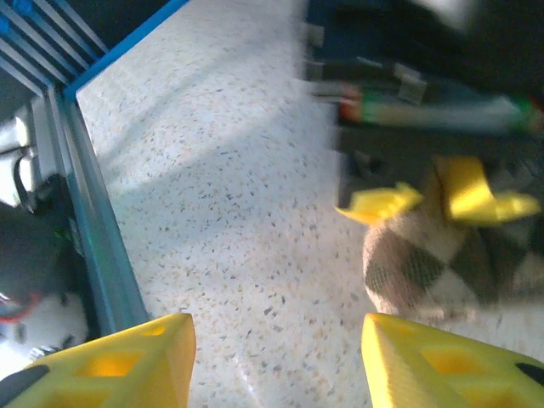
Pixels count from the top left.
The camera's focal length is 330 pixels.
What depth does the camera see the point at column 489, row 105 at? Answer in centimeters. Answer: about 7.3cm
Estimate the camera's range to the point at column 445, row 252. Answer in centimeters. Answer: about 12.9cm
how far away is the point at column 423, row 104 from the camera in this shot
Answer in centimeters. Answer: about 7.5cm
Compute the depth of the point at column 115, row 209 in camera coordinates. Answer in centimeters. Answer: about 27.8cm
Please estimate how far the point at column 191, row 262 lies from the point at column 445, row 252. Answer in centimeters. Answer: about 15.2cm
